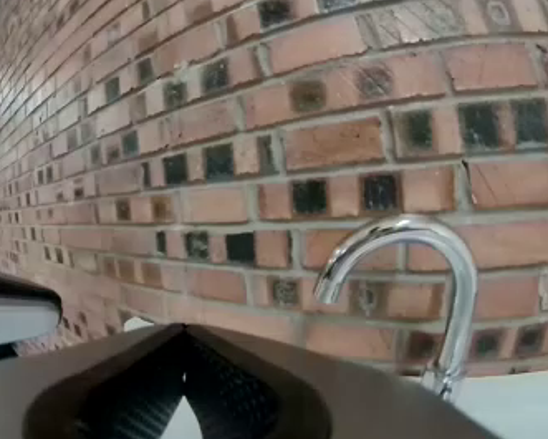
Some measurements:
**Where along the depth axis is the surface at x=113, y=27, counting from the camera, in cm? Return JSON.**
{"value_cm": 34.3}

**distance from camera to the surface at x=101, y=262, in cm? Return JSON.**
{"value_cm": 46.4}

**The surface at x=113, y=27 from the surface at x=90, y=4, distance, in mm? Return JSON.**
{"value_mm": 146}

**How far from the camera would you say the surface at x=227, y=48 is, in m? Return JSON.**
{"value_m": 0.299}

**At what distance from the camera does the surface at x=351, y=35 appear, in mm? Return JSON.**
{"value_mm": 258}

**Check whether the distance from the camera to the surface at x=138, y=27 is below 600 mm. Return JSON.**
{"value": true}

